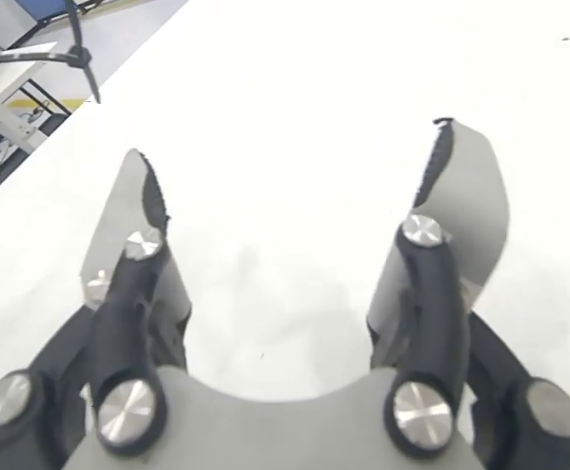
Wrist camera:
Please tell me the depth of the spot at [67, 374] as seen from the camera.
7.7 centimeters.
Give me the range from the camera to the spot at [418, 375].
6.7 centimeters.
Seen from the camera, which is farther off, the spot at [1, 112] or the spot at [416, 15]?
The spot at [1, 112].
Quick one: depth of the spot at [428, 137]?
21.4 centimeters.
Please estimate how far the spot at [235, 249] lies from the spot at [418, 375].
18.1 centimeters.
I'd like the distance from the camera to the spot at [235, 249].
24.1 centimeters.
